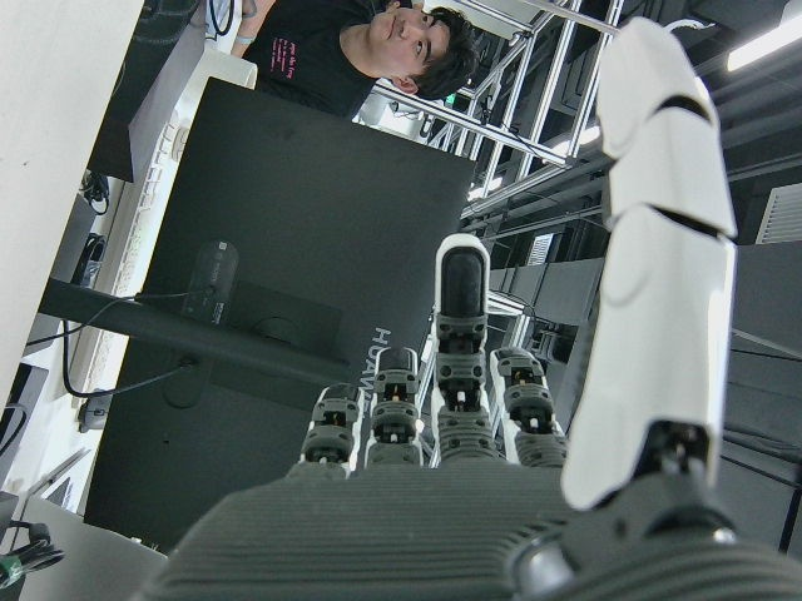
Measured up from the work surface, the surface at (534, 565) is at 21.4 cm.
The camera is 17.1 cm above the work surface.
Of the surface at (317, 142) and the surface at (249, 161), the surface at (249, 161) is lower.
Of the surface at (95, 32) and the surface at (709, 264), the surface at (709, 264) is higher.
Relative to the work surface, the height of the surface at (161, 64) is 0.0 cm.
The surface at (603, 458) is 21.9 cm above the work surface.
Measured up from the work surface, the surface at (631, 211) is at 21.6 cm.
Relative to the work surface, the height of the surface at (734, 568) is 22.8 cm.
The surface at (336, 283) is 22.5 cm above the work surface.
